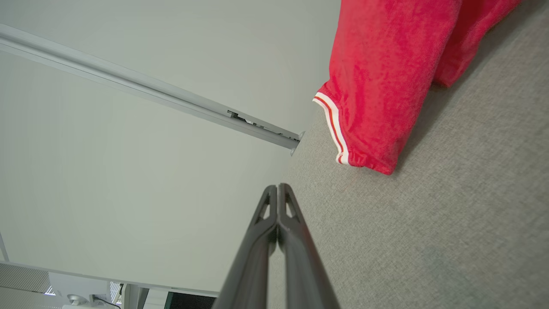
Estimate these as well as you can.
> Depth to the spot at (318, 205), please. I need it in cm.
28.8 cm
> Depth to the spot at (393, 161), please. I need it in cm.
17.4 cm
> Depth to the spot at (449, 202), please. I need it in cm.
13.7 cm
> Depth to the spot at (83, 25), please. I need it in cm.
52.3 cm
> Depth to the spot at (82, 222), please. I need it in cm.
79.6 cm
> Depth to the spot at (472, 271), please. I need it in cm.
11.4 cm
